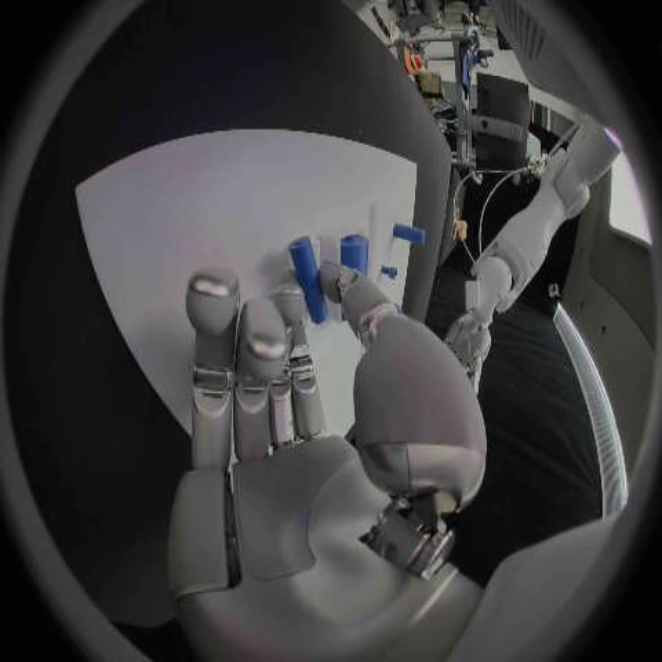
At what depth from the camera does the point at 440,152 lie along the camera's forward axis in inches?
13.13

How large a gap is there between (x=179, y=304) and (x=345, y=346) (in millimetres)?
187

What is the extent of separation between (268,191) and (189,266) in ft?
0.194

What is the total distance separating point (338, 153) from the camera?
0.418 feet

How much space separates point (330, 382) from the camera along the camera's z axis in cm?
23.5

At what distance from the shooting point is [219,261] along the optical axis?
9.3cm

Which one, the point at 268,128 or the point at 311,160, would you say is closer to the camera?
the point at 268,128

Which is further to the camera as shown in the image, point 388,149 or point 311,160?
point 388,149

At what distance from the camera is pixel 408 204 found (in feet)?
0.836

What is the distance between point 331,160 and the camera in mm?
126

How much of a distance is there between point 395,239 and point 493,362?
5.025ft

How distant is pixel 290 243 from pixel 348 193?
71 mm

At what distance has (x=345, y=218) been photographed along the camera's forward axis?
6.20 inches

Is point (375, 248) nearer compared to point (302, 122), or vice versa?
point (302, 122)

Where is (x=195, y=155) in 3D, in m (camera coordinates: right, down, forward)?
(-0.065, -0.070, 0.063)

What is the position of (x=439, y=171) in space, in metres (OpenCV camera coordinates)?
(0.292, -0.326, 0.359)

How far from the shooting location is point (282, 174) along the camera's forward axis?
0.335ft

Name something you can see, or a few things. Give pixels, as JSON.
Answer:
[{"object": "small blue peg", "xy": [311, 282]}]
